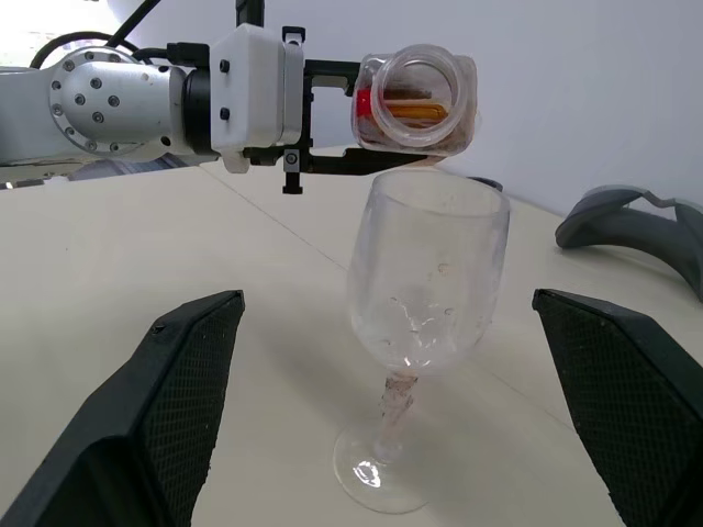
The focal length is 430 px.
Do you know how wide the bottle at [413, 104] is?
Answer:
2.2 inches
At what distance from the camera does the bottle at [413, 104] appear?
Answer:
7.7 inches
